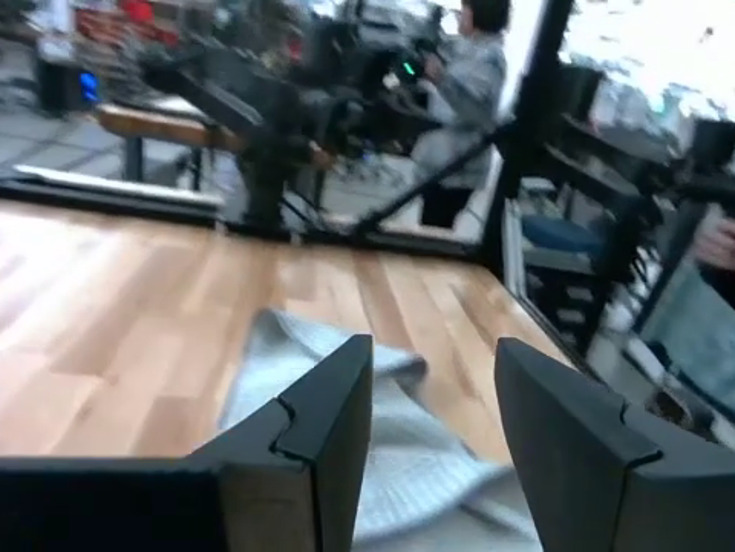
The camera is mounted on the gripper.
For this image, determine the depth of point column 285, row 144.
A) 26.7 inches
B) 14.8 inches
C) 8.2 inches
A) 26.7 inches
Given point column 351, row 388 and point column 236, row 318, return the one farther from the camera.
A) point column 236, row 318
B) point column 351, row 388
A) point column 236, row 318
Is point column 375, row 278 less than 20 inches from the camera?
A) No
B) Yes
A) No
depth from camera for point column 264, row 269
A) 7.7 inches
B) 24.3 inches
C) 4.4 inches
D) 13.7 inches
B) 24.3 inches
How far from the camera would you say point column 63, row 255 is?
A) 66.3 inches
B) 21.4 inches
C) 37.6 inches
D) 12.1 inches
B) 21.4 inches
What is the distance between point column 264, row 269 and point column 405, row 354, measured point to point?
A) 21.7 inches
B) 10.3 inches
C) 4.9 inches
B) 10.3 inches
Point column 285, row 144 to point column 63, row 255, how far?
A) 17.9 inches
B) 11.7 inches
B) 11.7 inches
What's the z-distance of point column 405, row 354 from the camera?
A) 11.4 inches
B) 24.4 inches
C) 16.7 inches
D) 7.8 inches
C) 16.7 inches
